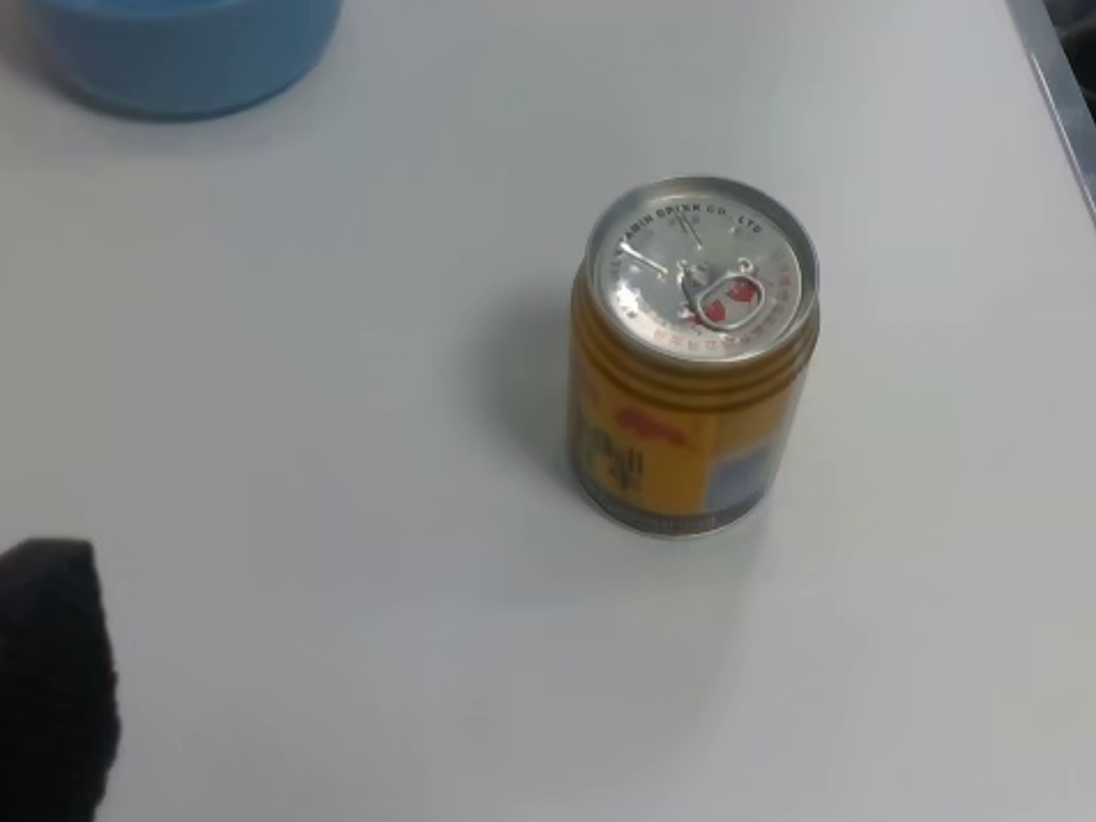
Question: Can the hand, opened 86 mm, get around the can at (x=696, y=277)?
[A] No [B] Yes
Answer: B

